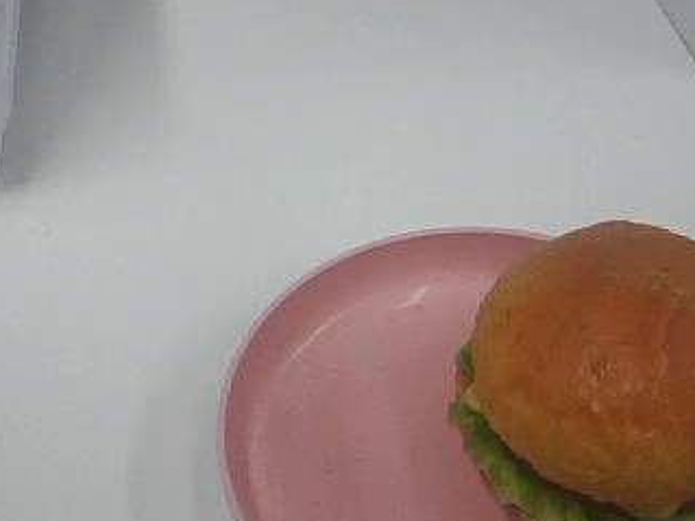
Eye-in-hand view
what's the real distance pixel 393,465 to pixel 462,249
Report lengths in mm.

around 106 mm

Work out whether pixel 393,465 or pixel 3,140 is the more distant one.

pixel 3,140

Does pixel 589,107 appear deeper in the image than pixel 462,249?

yes

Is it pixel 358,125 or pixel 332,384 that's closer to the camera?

pixel 332,384

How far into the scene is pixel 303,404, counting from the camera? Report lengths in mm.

around 427 mm

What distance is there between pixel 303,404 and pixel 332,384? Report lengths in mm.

around 15 mm

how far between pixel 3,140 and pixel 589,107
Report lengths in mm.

around 295 mm

